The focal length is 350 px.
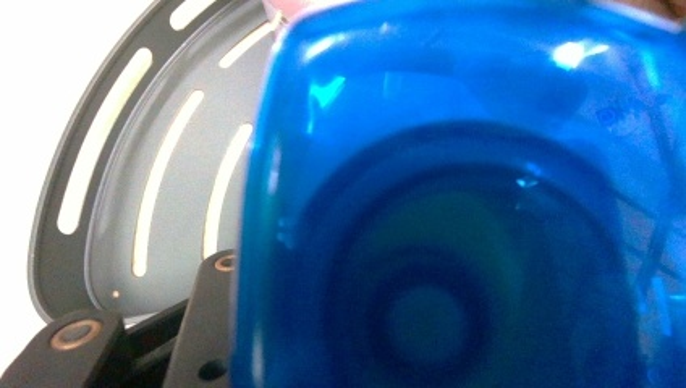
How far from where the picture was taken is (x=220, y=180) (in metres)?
0.211

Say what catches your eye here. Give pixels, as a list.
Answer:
- blue translucent container (460, 210)

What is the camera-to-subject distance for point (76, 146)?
18.3 cm

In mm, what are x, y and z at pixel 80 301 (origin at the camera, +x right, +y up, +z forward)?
(-138, -56, 183)

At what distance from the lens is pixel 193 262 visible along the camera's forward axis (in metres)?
0.200

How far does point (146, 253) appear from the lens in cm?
20.1

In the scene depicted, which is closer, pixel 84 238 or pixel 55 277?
pixel 55 277

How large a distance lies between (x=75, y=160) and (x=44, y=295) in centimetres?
6.9

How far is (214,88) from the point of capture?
0.222 m

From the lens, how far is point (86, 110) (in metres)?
0.183

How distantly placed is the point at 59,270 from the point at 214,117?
0.116 m

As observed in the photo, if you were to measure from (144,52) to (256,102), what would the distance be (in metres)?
0.069

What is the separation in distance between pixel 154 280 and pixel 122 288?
0.018 m

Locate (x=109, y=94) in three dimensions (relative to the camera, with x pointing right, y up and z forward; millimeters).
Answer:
(-131, 56, 195)

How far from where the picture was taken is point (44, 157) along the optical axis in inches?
8.47

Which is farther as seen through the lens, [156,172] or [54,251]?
[156,172]

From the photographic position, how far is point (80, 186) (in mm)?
193
